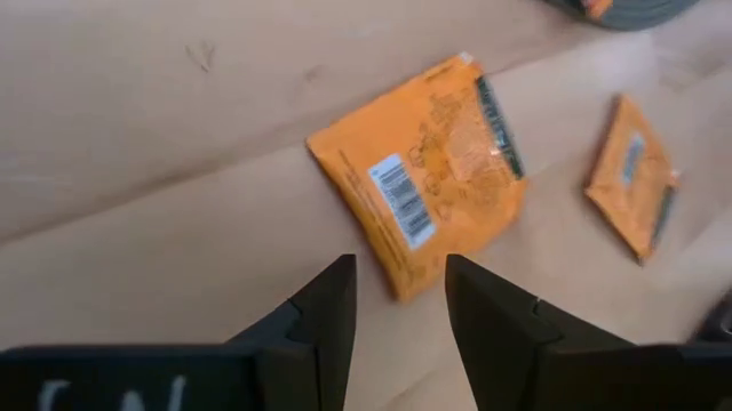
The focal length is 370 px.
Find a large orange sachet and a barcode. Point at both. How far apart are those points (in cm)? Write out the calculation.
Large orange sachet: pixel (418, 158), depth ≈ 13.2 cm
Barcode: pixel (390, 176), depth ≈ 12.5 cm
Gap across the image ≈ 1.2 cm
Depth gap = 13.2 - 12.5 = 0.7 cm
Straight-line distance = √(gap across the image² + depth gap²) = √(1.2² + 0.7²) = 1.4 cm
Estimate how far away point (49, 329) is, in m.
0.086
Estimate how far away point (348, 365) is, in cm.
9.2
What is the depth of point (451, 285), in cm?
10.0
